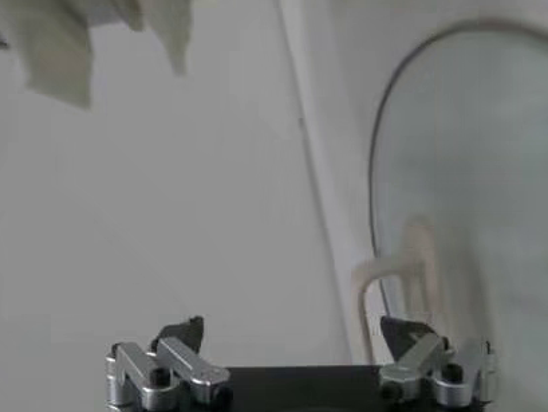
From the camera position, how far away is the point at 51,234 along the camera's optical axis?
1.764 ft

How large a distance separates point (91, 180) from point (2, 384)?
0.286m

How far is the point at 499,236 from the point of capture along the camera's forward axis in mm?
208

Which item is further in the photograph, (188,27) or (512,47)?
(188,27)

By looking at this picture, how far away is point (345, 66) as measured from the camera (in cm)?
36.6

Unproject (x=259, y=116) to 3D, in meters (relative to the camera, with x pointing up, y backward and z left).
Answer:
(0.112, -0.562, 0.019)

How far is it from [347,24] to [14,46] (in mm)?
236

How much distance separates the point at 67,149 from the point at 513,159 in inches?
19.46

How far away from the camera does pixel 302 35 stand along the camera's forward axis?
0.477m

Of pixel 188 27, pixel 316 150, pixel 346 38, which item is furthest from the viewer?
pixel 316 150

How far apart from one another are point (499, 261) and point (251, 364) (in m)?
0.441

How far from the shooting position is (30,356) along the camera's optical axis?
546mm

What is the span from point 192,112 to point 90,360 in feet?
1.125

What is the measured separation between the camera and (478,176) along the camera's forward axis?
21.3cm

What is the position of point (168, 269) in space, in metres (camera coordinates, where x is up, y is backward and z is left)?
(-0.081, -0.562, 0.136)

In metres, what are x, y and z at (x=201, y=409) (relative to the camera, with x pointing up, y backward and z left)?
(-0.070, -0.149, 0.025)

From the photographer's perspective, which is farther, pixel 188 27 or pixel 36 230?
pixel 36 230

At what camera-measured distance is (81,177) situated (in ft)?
1.762

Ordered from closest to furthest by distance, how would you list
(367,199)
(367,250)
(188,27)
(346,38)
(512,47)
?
(512,47)
(188,27)
(346,38)
(367,199)
(367,250)

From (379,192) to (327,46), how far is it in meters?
0.146

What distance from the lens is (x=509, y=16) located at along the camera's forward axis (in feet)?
0.561

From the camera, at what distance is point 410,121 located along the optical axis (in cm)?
26.9

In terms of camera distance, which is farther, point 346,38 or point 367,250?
point 367,250
